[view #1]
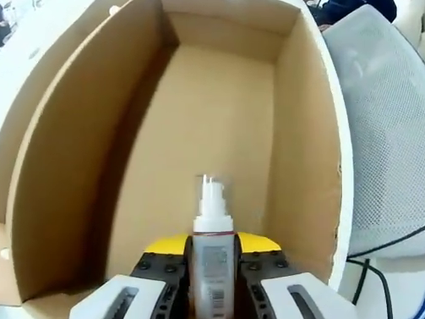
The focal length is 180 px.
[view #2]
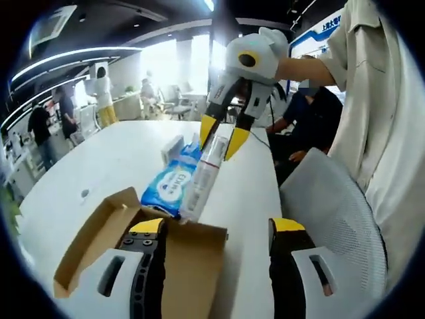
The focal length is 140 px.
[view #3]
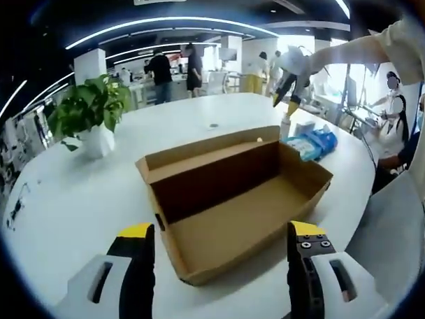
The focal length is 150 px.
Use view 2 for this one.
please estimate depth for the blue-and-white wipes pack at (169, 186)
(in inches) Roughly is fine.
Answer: 13 inches
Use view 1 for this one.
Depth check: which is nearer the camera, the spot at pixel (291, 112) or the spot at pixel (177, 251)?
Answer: the spot at pixel (177, 251)
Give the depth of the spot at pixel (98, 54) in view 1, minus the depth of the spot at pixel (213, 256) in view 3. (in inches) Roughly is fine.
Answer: -4 inches
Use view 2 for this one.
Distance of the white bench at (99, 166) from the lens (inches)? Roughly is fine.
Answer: 17 inches
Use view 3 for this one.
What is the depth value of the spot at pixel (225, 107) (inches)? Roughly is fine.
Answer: 33 inches
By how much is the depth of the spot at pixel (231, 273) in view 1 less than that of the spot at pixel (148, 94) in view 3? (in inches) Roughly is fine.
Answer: 100 inches
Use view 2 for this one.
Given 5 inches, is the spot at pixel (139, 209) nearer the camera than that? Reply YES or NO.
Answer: NO
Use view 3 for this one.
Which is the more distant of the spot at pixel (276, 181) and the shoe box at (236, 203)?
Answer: the spot at pixel (276, 181)
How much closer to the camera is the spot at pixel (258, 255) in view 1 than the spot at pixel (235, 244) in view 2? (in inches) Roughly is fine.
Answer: 6 inches
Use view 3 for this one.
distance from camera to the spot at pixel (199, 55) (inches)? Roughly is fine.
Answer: 95 inches
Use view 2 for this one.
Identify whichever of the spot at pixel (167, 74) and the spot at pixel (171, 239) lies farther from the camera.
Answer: the spot at pixel (167, 74)
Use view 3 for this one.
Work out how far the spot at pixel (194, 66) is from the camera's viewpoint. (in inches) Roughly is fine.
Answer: 94 inches
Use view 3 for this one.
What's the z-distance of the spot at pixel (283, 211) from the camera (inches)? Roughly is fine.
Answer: 10 inches
